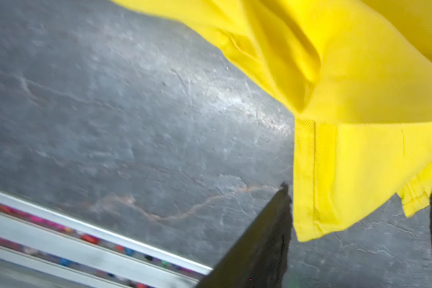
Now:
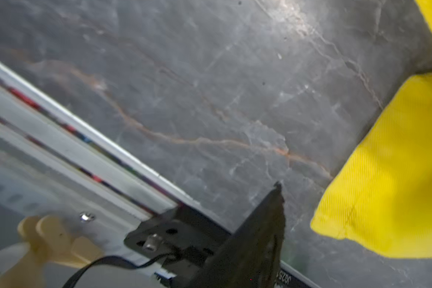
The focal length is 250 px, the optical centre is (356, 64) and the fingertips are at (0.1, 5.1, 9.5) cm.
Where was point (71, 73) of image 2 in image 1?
[114, 200]
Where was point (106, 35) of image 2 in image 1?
[128, 166]
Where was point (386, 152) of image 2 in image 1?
[312, 156]
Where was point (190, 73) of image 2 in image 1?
[175, 164]
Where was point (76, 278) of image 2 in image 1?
out of view
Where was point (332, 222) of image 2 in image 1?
[305, 225]
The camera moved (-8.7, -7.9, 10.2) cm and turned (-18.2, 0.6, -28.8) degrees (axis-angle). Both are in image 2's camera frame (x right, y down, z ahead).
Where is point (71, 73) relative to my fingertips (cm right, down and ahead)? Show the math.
Same point in image 1: (114, 200)
Lens distortion: small, but non-square pixels can throw off triangulation
Depth ≈ 12.1 cm
Right of the camera = (x - centre x) · depth / focal length = (71 - 356) · 12.1 / 250 = -13.8 cm
Down from the camera = (y - centre y) · depth / focal length = (73 - 64) · 12.1 / 250 = 0.4 cm
Offset = (right, down, depth) - fingertips = (-13.8, 0.4, 12.1) - (0.1, 5.1, 9.5) = (-13.9, -4.7, 2.6) cm
Between the fingers? no
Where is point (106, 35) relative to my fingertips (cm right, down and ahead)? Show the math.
Same point in image 1: (128, 166)
Lens distortion: small, but non-square pixels can throw off triangulation
Depth ≈ 11.1 cm
Right of the camera = (x - centre x) · depth / focal length = (106 - 356) · 11.1 / 250 = -11.1 cm
Down from the camera = (y - centre y) · depth / focal length = (35 - 64) · 11.1 / 250 = -1.3 cm
Offset = (right, down, depth) - fingertips = (-11.1, -1.3, 11.1) - (0.1, 5.1, 9.5) = (-11.2, -6.4, 1.6) cm
Between the fingers? no
